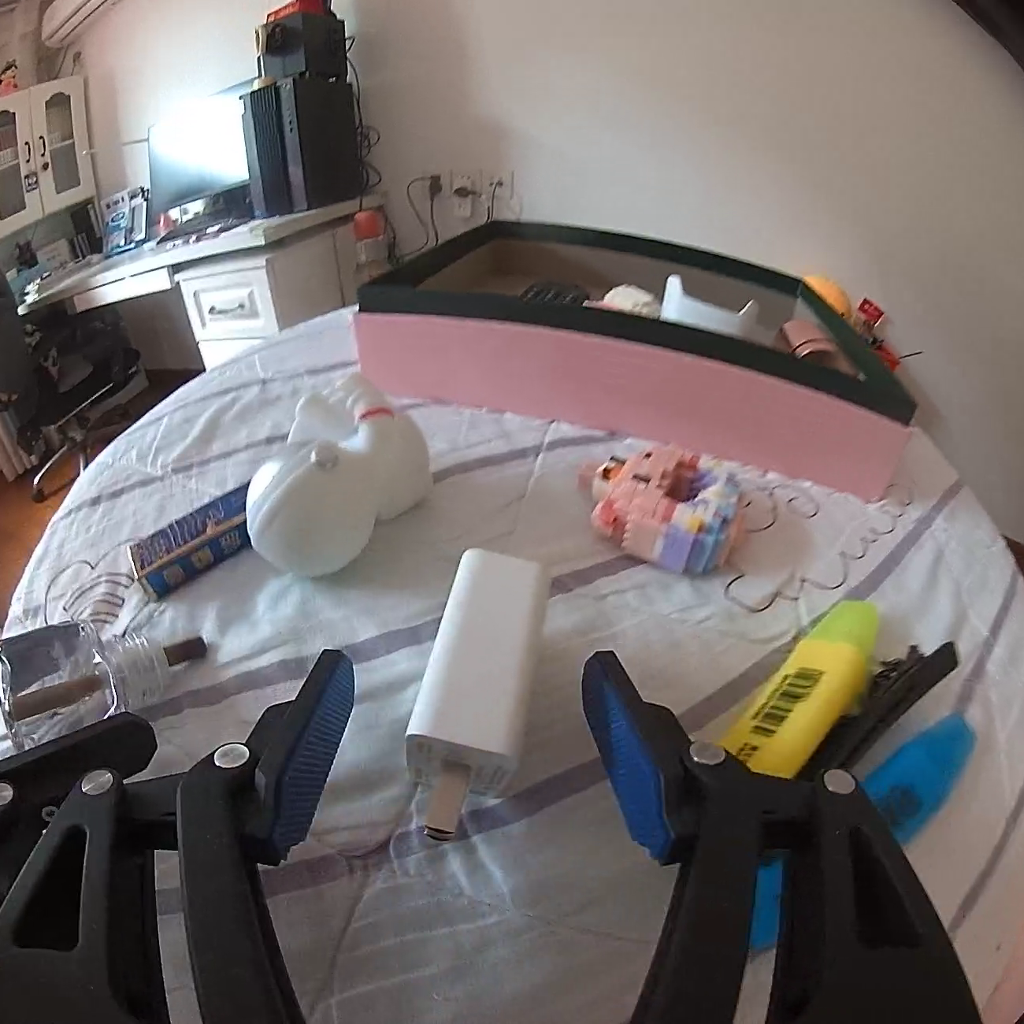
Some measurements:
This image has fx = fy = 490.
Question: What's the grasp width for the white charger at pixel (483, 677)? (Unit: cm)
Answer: I'd put it at 2.2 cm.

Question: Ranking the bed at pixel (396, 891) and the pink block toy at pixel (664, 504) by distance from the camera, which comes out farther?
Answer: Farther: the pink block toy

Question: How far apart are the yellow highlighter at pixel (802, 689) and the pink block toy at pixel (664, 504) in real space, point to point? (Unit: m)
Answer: Looks like 0.075 m.

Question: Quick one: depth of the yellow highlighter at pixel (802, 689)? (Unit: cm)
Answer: 10.4 cm.

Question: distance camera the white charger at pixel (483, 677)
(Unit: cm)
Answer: The white charger at pixel (483, 677) sits about 9.4 cm away.

